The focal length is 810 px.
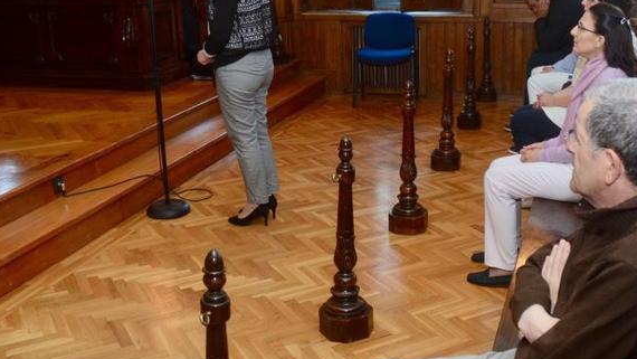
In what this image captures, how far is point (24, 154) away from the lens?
16.8 ft

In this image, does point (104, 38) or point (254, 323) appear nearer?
point (254, 323)

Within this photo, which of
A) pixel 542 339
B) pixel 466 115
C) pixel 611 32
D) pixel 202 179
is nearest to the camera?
pixel 542 339

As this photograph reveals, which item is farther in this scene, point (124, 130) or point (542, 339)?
point (124, 130)

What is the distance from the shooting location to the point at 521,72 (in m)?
8.08

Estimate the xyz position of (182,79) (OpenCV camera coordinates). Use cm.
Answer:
(-122, -89, 746)

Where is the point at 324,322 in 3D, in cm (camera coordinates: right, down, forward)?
(3, 58, 332)

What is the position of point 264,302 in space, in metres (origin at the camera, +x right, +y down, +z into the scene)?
(-0.24, 0.55, 3.69)

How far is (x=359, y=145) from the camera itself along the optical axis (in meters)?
6.43

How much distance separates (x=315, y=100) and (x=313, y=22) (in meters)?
0.90

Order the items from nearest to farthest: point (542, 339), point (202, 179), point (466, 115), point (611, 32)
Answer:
point (542, 339)
point (611, 32)
point (202, 179)
point (466, 115)

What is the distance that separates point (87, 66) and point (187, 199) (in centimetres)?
249

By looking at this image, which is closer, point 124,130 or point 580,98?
point 580,98

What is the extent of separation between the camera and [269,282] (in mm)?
3907

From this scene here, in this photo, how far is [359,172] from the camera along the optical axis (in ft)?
18.6

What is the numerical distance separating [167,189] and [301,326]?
5.74ft

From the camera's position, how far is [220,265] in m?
2.21

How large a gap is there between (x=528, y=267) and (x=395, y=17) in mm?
5952

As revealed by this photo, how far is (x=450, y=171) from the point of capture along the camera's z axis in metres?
5.59

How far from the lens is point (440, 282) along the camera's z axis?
150 inches

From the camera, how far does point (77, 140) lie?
17.9ft

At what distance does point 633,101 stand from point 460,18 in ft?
22.0

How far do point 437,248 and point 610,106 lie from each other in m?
2.70
